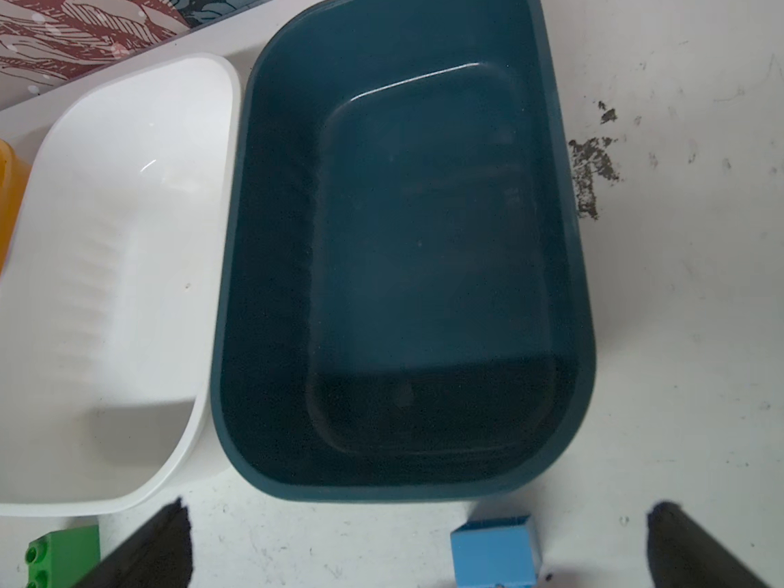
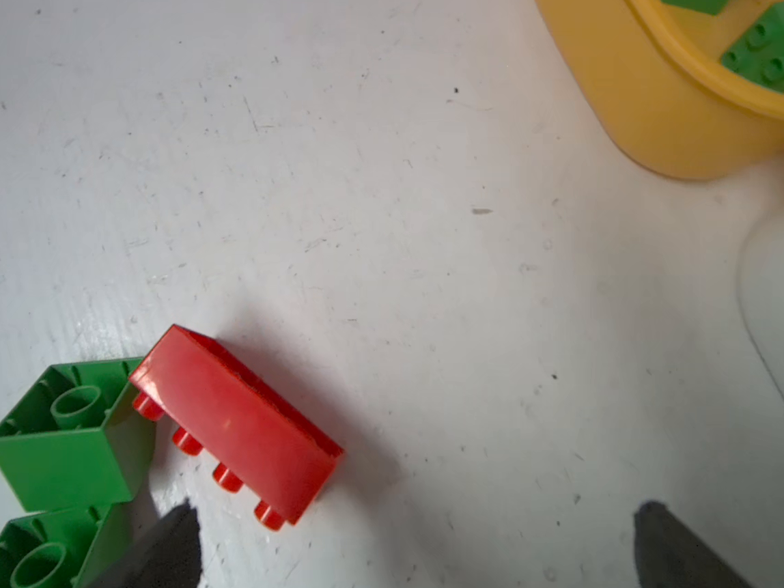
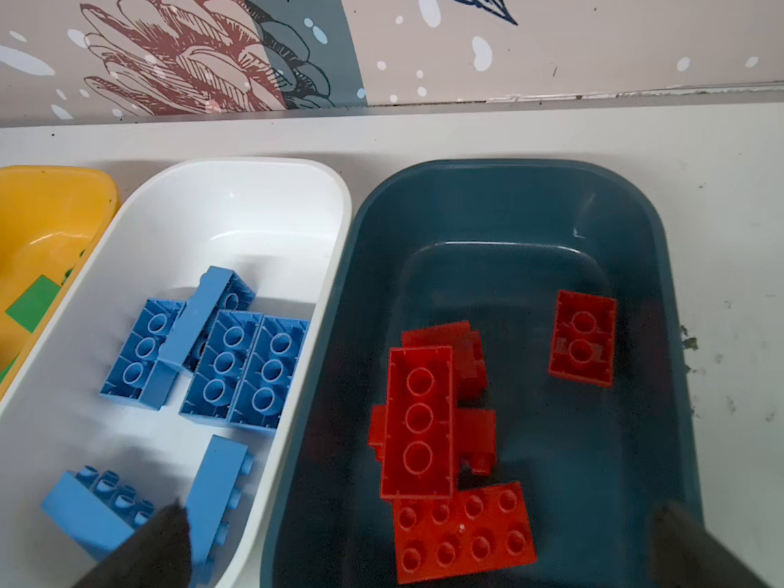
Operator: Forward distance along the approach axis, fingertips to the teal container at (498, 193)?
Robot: The along-axis distance from the fingertips to the teal container at (498, 193) works out to 20.6 centimeters.
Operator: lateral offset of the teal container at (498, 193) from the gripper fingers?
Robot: Relative to the jaws, the side-to-side position of the teal container at (498, 193) is 5.1 centimeters to the right.
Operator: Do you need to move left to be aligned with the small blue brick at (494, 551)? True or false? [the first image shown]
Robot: False
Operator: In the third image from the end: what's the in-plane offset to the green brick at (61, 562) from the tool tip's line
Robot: The lateral and vertical move bringing the gripper in line with the green brick at (61, 562) is 19.5 centimeters to the left and 16.3 centimeters down.
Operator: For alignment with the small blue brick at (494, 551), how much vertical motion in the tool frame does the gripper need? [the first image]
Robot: In the wrist view, the vertical jog that puts the tool tip in line with the small blue brick at (494, 551) is 8.9 centimeters down.
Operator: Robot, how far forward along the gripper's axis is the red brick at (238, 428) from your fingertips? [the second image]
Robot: The approach-axis offset between the TCP and the red brick at (238, 428) is 3.7 centimeters.
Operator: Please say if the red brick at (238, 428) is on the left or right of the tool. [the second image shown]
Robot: Relative to my fingers, the red brick at (238, 428) is on my left.
